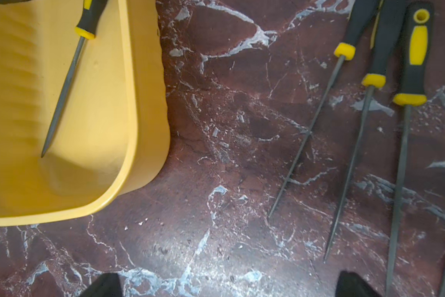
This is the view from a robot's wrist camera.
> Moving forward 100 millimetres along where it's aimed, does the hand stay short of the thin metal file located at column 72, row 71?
Yes
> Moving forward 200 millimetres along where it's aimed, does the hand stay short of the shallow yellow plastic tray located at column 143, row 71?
No
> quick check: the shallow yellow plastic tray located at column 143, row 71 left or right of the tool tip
Left
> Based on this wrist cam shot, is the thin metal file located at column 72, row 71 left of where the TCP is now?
Yes
